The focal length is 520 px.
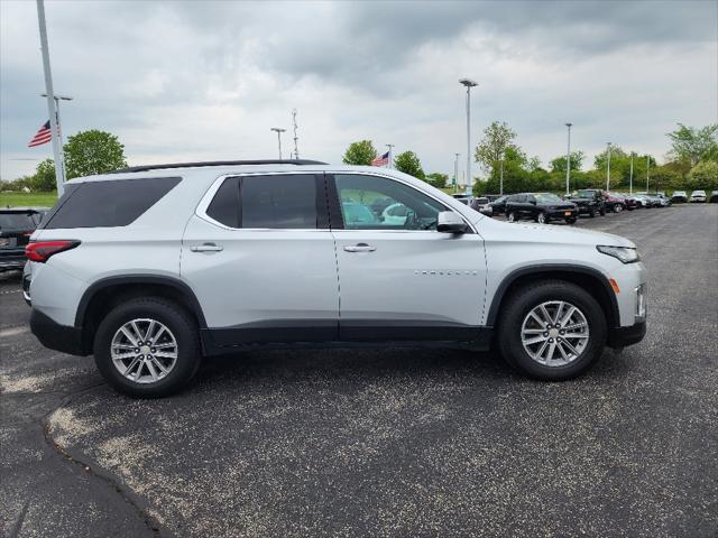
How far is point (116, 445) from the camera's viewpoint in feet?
11.1

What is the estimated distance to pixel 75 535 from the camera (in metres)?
2.45

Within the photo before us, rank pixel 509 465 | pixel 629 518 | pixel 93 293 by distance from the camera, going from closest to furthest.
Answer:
pixel 629 518 < pixel 509 465 < pixel 93 293

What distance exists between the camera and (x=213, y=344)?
4.11m

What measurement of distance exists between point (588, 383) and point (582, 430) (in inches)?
35.5

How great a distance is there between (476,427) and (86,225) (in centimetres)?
330

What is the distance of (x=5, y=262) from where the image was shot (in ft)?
32.9

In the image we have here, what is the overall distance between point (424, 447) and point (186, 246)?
230 centimetres

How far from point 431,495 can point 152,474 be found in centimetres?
159

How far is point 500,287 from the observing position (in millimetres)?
4043

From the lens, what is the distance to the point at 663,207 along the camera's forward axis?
5025 cm

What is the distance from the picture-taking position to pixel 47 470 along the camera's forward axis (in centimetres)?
309

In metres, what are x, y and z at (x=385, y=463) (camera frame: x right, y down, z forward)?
(0.15, 1.13, 3.03)

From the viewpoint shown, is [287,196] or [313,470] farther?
[287,196]

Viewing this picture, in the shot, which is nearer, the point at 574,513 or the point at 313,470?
the point at 574,513

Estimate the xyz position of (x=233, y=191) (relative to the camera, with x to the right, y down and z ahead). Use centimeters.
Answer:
(-100, -62, 417)

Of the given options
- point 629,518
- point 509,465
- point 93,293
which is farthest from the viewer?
point 93,293

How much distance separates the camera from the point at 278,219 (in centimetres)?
410

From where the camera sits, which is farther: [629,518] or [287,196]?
[287,196]

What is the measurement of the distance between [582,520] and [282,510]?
57.0 inches

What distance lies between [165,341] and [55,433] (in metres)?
0.96

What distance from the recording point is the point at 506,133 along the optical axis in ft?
238

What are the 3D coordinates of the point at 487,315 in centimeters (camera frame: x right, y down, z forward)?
(101, 36, 408)
